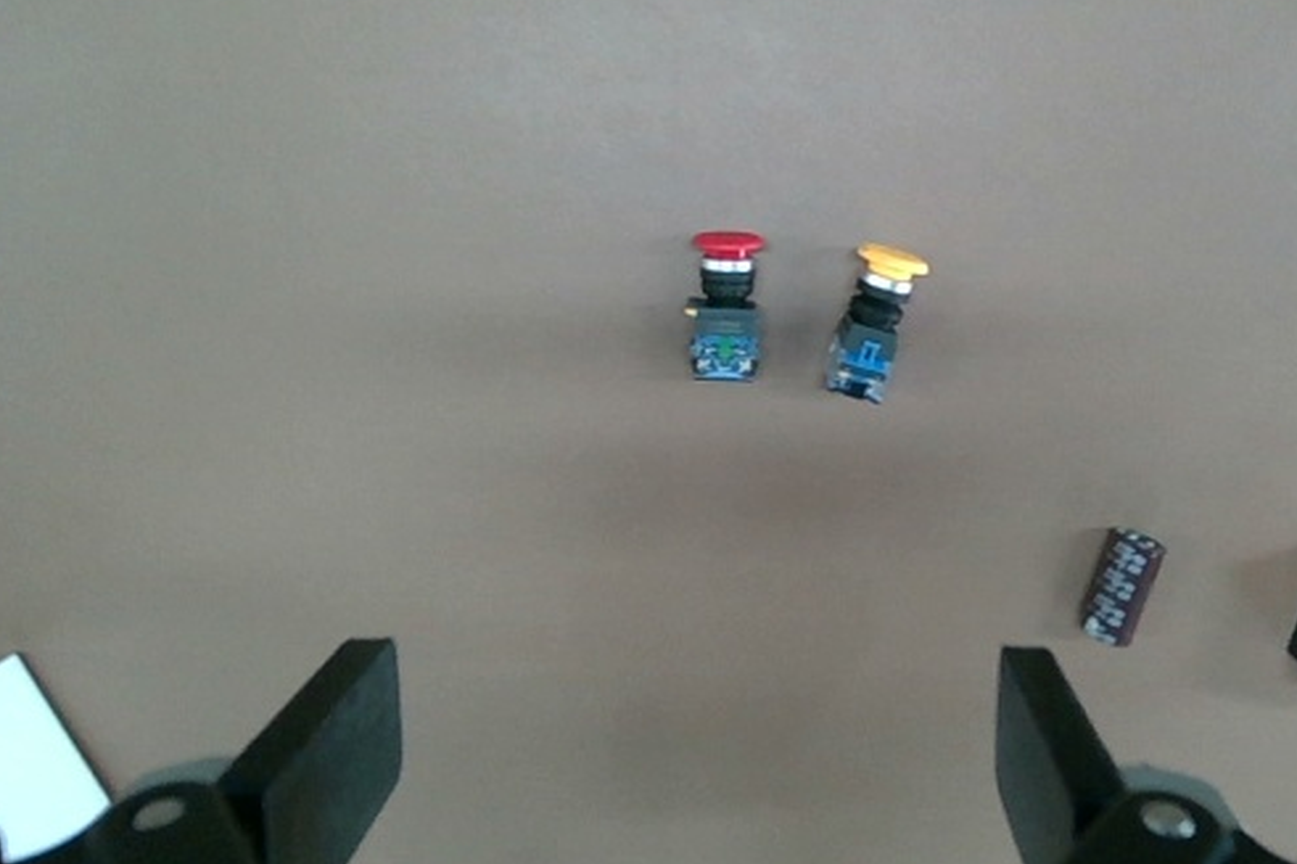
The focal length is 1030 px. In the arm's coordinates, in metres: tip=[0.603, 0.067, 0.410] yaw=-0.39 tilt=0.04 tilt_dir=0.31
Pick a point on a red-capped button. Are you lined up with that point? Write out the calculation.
Red-capped button: at (725, 310)
Spot straight below the gripper: (727, 347)
Gap right in the picture ≈ 0.000 m
Gap up in the picture ≈ 0.019 m
Picture right, in the arm's axes = (cos(yaw), sin(yaw)) = (cos(-0.39), sin(-0.39)) = (0.925, -0.380)
Picture up, in the arm's axes = (-sin(yaw), cos(yaw)) = (0.380, 0.925)
Move = gap right × picture right + gap up × picture up = 0.000 × (0.925, -0.380) + 0.019 × (0.380, 0.925) = (0.007, 0.018) m
Goal = tip + move = (0.603, 0.067) + (0.007, 0.018) = (0.610, 0.085) m
Distance to move = √(0.007² + 0.018²) = 0.019 m
Lined up (within 0.02 m)? 0.019 < 0.02, so yes
